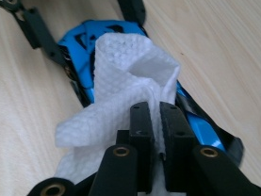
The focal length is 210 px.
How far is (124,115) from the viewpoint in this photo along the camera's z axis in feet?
0.30

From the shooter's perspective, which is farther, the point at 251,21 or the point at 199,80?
the point at 251,21

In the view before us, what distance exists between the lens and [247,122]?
0.16 m

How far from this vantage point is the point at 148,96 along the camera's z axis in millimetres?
95

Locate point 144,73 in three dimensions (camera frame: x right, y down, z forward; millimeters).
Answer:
(7, -12, 103)

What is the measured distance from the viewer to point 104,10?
0.20 meters

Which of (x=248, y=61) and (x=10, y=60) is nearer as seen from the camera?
(x=10, y=60)

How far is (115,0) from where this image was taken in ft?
0.68

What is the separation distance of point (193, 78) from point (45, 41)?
119mm

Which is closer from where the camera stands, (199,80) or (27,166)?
(27,166)

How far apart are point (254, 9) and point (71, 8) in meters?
0.21

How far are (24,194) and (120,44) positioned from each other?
10.0 cm

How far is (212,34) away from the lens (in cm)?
20.7

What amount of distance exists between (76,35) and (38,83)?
0.04 metres

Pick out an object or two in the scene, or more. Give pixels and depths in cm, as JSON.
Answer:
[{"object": "white embossed wipe", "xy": [121, 98], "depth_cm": 9.1}]

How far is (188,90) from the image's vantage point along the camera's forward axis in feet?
0.56

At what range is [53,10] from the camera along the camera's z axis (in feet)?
0.61

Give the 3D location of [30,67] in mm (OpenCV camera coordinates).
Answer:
(-75, -23, 154)
